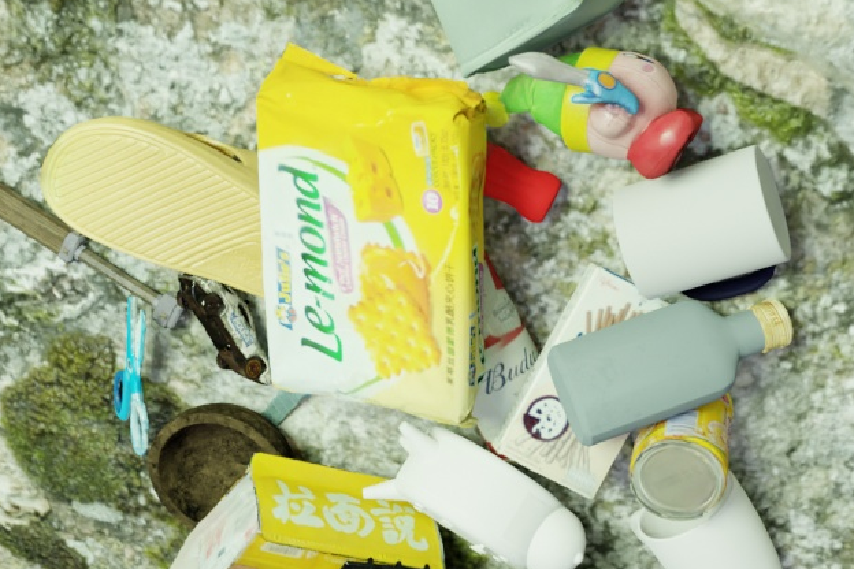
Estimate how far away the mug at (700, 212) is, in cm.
84.4
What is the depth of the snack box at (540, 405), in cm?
88.8
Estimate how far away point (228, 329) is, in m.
0.958
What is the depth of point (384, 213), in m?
0.802
